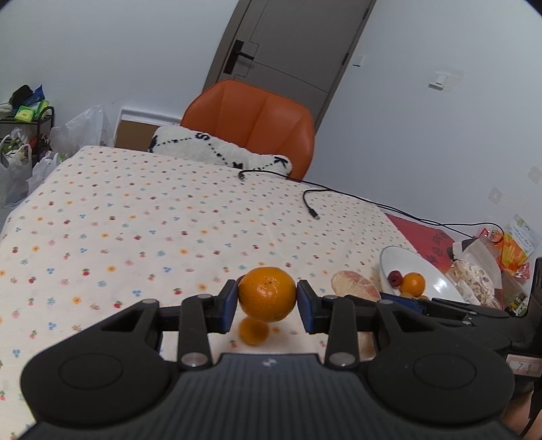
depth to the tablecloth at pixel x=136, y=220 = 26.1 cm
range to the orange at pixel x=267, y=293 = 14.0 cm
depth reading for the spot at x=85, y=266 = 18.3 cm
